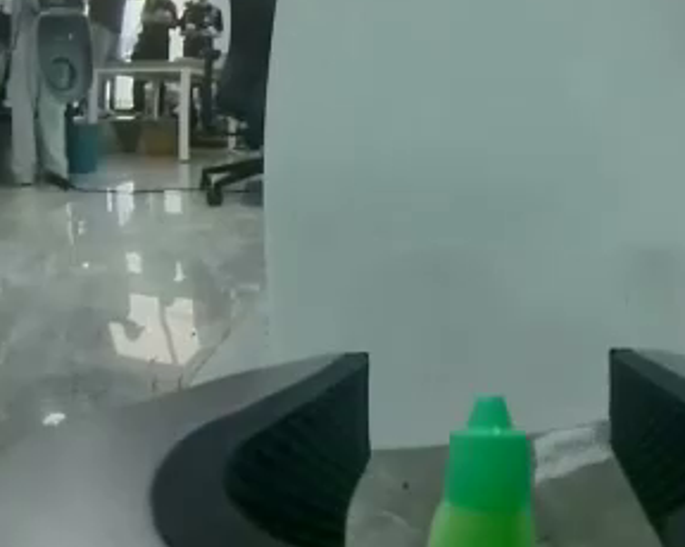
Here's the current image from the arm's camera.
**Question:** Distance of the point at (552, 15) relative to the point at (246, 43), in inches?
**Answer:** approximately 54.2 inches

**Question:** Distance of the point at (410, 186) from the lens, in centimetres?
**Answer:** approximately 28.2 centimetres

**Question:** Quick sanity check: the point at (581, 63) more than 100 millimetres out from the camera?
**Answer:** yes

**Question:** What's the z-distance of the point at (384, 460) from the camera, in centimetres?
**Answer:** approximately 38.5 centimetres

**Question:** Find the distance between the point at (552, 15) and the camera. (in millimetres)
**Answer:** approximately 206 millimetres

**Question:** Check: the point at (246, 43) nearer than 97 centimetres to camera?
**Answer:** no

